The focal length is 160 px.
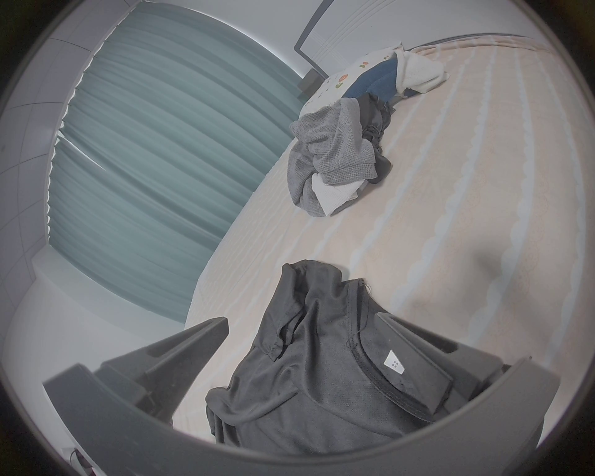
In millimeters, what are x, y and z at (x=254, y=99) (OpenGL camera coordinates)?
(-352, 1162, -1060)

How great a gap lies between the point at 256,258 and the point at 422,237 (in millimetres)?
410

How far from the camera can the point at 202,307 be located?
2.357 ft

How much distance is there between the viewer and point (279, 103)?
3.712ft

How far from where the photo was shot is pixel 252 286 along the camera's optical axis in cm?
39.2

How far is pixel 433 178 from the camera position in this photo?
0.522 ft

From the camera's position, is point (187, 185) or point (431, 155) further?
point (187, 185)

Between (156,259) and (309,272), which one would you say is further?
(156,259)

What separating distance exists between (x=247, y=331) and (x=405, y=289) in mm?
315

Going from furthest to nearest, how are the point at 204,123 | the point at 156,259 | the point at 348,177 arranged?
the point at 156,259
the point at 204,123
the point at 348,177

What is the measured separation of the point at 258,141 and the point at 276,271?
1.308 m

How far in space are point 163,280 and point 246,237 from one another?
1.721 metres

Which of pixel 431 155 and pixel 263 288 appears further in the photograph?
pixel 263 288

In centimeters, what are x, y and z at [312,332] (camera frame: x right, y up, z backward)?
(2.1, -12.1, -18.8)

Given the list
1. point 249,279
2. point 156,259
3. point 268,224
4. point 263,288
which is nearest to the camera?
point 263,288

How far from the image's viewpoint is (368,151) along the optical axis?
20.3 centimetres

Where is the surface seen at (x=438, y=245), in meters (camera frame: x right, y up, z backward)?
(0.143, -0.008, -0.129)

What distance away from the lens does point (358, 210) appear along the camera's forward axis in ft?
0.798

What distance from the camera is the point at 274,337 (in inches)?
9.05

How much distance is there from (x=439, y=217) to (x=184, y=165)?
1627 mm

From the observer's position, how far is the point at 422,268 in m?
0.133

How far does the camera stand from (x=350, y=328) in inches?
6.15

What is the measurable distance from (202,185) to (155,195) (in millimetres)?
483
